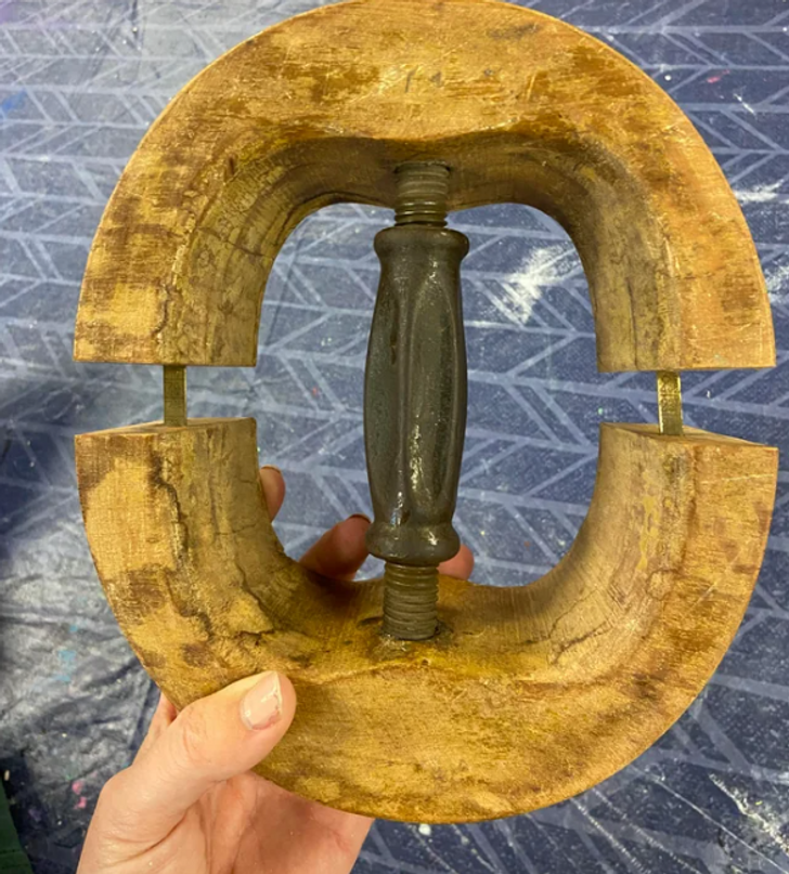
object width the metal rod at 414,400: 0.027 m.
length estimate for the metal rod at 414,400: 0.130 m.
the metal rod at 414,400 range from camera: 0.276 m.
